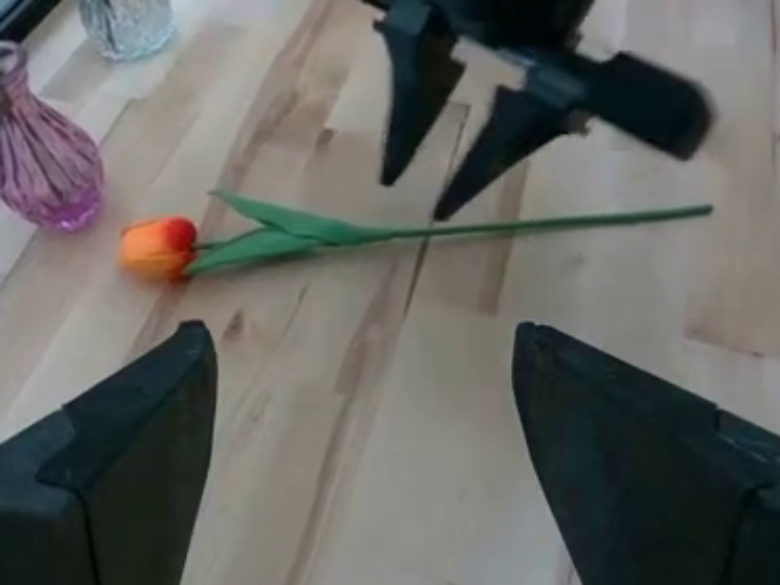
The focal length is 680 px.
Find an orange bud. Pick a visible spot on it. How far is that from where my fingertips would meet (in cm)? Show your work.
Where the fingertips would meet: at (368, 351), depth ≈ 11.0 cm
Orange bud: at (158, 240), depth ≈ 36.6 cm
Forward = object depth − fingertip depth = 36.6 − 11.0 = 25.6 cm
Right of the fingertips ≈ -8.9 cm
Down from the fingertips ≈ -1.5 cm
Total distance = √(forward² + right² + down²) = √(25.6² + (-8.9)² + (-1.5)²) = 27.1 cm
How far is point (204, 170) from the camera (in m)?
0.432
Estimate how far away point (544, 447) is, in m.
0.094
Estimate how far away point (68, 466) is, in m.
0.062
